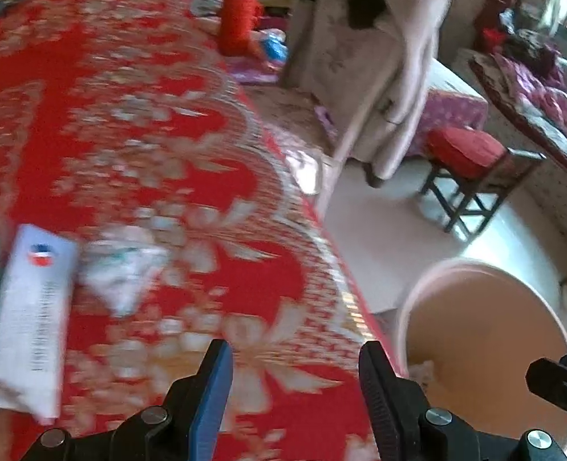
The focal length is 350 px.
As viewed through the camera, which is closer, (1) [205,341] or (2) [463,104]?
(1) [205,341]

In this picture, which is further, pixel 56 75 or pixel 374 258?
pixel 374 258

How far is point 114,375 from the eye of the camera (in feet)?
0.598

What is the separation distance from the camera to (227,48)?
1179mm

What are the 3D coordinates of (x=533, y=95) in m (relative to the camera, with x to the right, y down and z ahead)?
(1.652, -0.964, 1.807)

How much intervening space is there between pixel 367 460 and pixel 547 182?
2.231m

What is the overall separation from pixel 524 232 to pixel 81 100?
198.2 cm

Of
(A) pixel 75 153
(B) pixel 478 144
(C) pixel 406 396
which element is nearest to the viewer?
(C) pixel 406 396

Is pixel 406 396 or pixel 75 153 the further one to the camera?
pixel 75 153

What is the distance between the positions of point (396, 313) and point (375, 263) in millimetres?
983

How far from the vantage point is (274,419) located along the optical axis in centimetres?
18.3

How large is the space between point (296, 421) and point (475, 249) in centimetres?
150.2

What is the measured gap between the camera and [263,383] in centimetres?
19.6

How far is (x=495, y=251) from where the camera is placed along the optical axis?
4.719ft

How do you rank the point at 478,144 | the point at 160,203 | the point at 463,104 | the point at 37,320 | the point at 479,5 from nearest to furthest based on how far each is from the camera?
the point at 37,320 → the point at 160,203 → the point at 478,144 → the point at 463,104 → the point at 479,5

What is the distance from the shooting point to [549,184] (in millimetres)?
1688

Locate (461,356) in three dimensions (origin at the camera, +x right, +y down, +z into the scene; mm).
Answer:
(265, 182, 452)

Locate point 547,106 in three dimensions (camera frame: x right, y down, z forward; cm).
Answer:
(176.6, -90.3, 178.4)

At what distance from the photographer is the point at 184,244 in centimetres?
25.4

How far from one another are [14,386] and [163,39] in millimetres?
577

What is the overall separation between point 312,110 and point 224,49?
1.635 feet

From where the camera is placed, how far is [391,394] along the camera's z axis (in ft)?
0.268

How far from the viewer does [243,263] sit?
0.252 m
